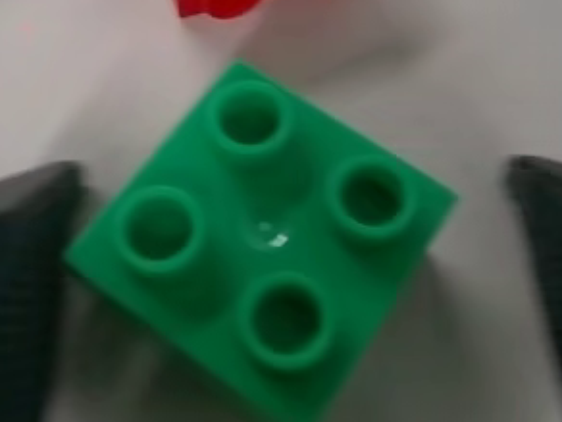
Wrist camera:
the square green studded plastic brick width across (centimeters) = 3.2
